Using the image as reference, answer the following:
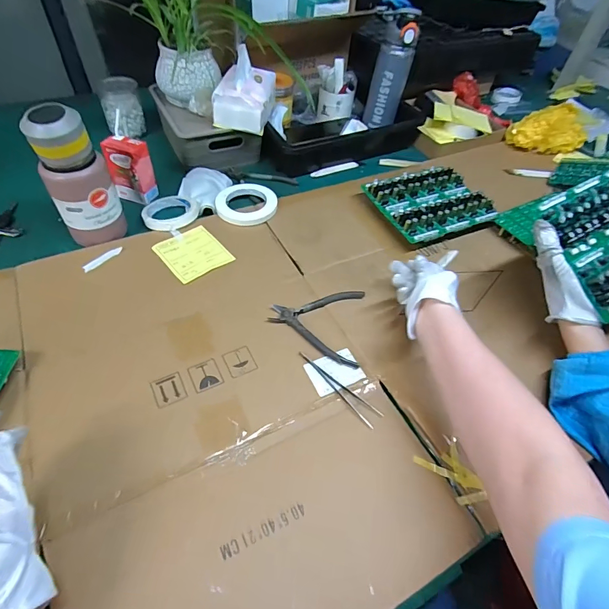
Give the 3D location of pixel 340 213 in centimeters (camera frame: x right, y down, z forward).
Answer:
(6.7, -17.2, 71.1)

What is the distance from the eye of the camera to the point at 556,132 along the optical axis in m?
0.898

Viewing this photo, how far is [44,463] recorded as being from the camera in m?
0.403

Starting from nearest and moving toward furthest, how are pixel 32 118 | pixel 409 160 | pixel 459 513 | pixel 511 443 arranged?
pixel 511 443 < pixel 459 513 < pixel 32 118 < pixel 409 160

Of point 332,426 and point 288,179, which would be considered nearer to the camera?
point 332,426

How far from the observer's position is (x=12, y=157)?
32.89 inches

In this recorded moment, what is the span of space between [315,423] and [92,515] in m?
0.248

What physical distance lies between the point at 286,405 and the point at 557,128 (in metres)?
0.926

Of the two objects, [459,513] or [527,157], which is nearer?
[459,513]

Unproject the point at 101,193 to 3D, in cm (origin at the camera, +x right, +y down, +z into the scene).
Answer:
(-31.6, -17.3, 58.8)

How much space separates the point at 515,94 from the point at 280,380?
3.916 feet

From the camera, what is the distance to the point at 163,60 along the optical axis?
74.5cm

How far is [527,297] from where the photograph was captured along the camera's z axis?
0.615 meters

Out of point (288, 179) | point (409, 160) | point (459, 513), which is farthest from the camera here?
point (409, 160)

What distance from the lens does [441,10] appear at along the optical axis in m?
0.991

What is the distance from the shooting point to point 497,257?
67.1 cm

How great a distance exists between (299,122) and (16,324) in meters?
0.755

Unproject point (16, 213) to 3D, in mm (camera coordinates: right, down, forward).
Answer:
(-512, -161, 670)

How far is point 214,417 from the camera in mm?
454

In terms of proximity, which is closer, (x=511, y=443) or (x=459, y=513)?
(x=511, y=443)

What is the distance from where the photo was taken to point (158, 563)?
0.355m

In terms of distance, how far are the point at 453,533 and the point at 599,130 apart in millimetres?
1153

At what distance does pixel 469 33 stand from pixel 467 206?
61.2 cm
